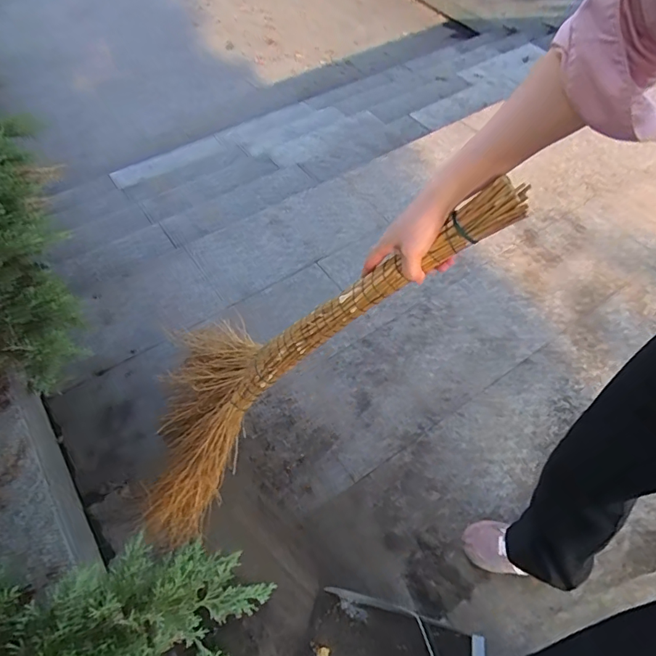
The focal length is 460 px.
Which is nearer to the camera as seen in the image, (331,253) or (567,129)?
(567,129)

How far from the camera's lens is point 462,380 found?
4.044 feet

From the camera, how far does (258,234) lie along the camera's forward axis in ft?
5.192

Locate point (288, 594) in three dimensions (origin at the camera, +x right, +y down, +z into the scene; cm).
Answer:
(-7.9, 53.5, 91.9)

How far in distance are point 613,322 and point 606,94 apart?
1084mm

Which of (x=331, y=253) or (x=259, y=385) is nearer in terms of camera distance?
(x=259, y=385)

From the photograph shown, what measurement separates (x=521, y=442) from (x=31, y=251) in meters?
1.228

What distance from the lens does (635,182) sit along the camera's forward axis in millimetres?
1815

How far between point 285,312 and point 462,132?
1144mm

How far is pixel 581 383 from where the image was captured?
3.957ft

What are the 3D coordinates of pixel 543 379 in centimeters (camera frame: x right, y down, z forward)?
(58.0, 13.9, 123.1)

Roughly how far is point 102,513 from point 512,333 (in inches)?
45.04

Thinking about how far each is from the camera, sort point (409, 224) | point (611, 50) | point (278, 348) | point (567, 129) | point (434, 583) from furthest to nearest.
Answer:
1. point (434, 583)
2. point (278, 348)
3. point (409, 224)
4. point (567, 129)
5. point (611, 50)

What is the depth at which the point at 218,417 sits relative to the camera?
32.07 inches

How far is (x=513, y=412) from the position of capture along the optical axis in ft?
3.869

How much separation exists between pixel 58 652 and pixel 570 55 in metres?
0.863

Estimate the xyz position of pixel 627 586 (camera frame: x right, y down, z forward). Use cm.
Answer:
(62.1, 53.4, 94.7)

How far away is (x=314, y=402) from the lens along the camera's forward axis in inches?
46.85

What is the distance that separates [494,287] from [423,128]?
999mm

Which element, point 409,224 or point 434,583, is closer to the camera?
point 409,224

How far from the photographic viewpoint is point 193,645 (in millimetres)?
600

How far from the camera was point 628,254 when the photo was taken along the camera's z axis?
4.870 feet

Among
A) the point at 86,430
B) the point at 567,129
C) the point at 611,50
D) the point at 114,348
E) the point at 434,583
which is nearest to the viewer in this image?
the point at 611,50
